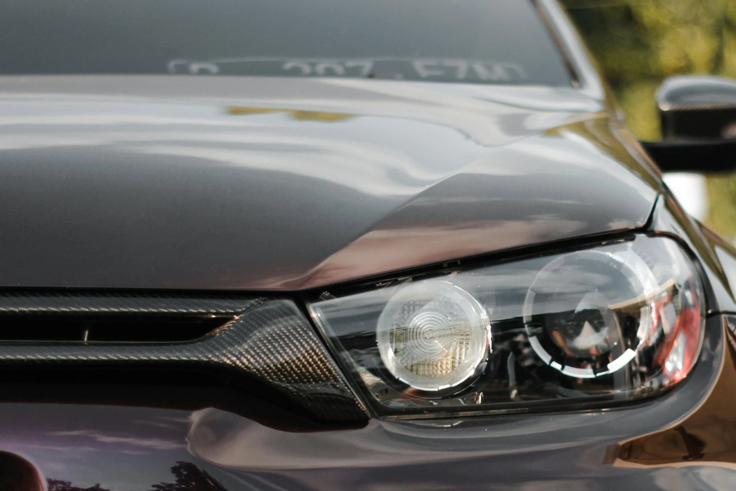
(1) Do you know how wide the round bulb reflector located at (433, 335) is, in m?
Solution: ~0.111 metres
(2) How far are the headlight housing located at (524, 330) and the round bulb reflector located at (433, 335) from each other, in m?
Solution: ~0.090 metres
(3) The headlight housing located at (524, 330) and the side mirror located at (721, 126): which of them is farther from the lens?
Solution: the side mirror
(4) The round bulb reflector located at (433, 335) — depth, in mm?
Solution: ~1432 millimetres
